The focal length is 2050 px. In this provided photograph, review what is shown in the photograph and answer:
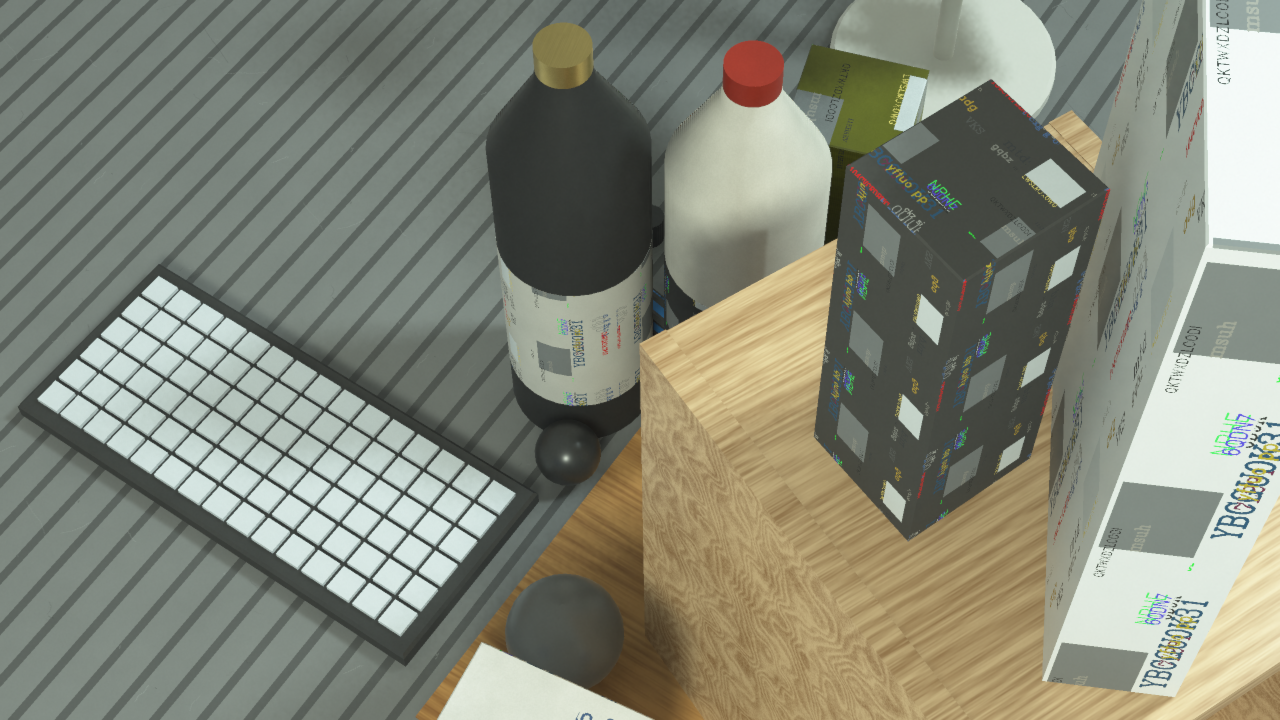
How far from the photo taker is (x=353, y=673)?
1.175 meters

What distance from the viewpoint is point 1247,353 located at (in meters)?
0.624

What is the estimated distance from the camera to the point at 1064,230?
732 mm

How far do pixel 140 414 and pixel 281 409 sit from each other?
86 mm

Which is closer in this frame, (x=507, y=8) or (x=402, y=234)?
(x=402, y=234)

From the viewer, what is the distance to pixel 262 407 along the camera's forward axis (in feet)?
4.110

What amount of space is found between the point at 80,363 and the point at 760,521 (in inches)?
21.76

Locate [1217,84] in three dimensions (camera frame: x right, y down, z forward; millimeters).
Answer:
(173, -83, 614)

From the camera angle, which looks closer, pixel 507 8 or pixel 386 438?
pixel 386 438

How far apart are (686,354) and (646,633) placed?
0.989 feet

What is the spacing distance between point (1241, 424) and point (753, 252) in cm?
44.0

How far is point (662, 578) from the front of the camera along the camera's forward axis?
108.8cm

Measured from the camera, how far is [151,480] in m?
1.229

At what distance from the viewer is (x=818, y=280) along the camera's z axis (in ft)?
3.100

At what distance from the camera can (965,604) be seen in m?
0.855

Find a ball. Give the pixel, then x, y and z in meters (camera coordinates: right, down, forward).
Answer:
(566, 628), at (-0.040, 0.146, 1.116)

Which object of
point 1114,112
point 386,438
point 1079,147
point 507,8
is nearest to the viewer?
point 1114,112

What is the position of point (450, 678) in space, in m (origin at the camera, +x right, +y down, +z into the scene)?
(-0.108, 0.182, 1.171)
